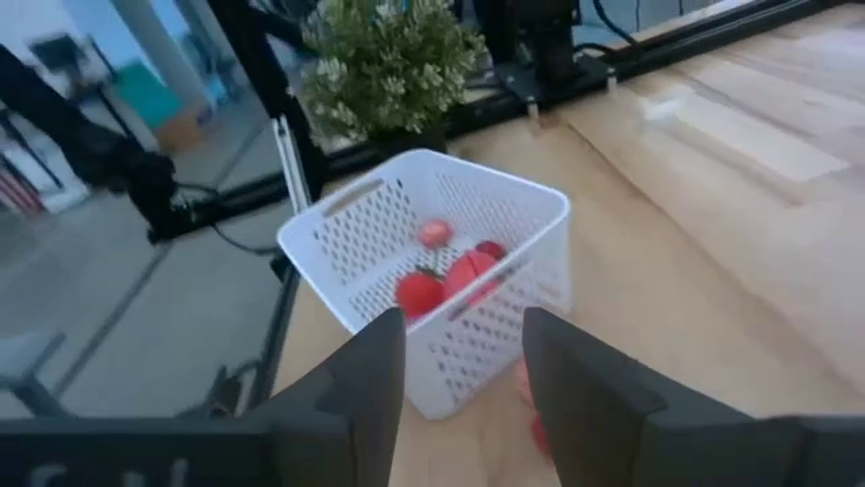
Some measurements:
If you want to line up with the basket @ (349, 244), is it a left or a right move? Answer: left
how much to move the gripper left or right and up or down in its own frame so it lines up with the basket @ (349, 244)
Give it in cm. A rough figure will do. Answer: 8 centimeters left / 8 centimeters down
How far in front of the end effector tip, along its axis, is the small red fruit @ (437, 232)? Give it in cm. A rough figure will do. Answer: approximately 29 centimeters
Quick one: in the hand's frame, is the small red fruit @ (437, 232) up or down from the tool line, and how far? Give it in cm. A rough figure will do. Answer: 7 centimeters down
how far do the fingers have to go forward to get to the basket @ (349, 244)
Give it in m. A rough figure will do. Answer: approximately 0.27 meters
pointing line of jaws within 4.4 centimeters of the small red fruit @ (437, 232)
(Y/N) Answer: N
